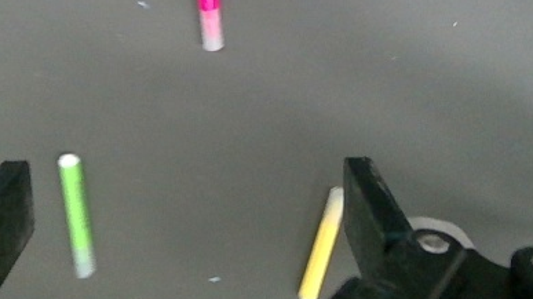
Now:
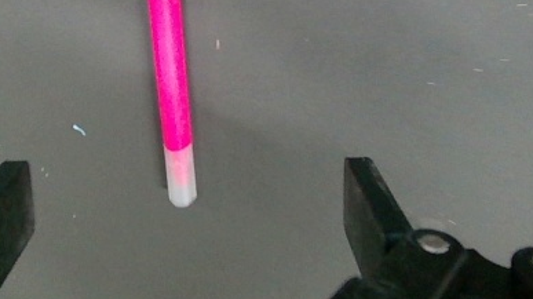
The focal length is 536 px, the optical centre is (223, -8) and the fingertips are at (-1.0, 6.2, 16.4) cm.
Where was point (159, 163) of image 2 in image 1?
[196, 25]
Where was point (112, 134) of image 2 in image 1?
[165, 5]
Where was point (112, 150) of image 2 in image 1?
[165, 17]
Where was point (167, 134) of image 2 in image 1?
out of view
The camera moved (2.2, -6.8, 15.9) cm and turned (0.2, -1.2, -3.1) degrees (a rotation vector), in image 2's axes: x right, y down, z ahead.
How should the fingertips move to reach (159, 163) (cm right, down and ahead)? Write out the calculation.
In image 1: (196, 25)
Lens distortion: small
With the camera's turn undone = (196, 25) rotated by (-0.2, 1.2, 3.1) degrees = (205, 26)
Shift in y = 26 - 163 = -137 px
Pixels from centre = 26 - (-8) = 34 px
Depth = (focal length * move down - pixels from centre * move ahead) / shift = (536 * (-6.8) - 34 * 15.9) / (-137) = (-3644.8 - 540.6) / (-137) = -4185.4 / (-137) = 30.6 cm
Right of the camera = (x - centre x) * depth / focal length = (159 - 223) * 30.6 / 536 = -3.7 cm
Down from the camera = (y - centre y) * depth / focal length = (163 - (-8)) * 30.6 / 536 = 9.8 cm
Offset = (right, down, depth) - fingertips = (-3.7, 9.8, 30.6) - (-1.0, 6.2, 16.4) = (-2.7, 3.6, 14.2) cm
Between the fingers? no
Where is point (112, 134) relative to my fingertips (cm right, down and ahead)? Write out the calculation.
In image 1: (165, 5)
Lens distortion: small
With the camera's turn undone = (165, 5) rotated by (-0.2, 1.2, 3.1) degrees = (176, 4)
Shift in y = 4 - 134 = -130 px
Pixels from centre = 4 - (-8) = 12 px
Depth = (focal length * move down - pixels from centre * move ahead) / shift = (536 * (-6.8) - 12 * 15.9) / (-130) = (-3644.8 - 190.8) / (-130) = -3835.6 / (-130) = 29.5 cm
Right of the camera = (x - centre x) * depth / focal length = (112 - 223) * 29.5 / 536 = -6.1 cm
Down from the camera = (y - centre y) * depth / focal length = (134 - (-8)) * 29.5 / 536 = 7.8 cm
Offset = (right, down, depth) - fingertips = (-6.1, 7.8, 29.5) - (-1.0, 6.2, 16.4) = (-5.1, 1.6, 13.1) cm
Between the fingers? no
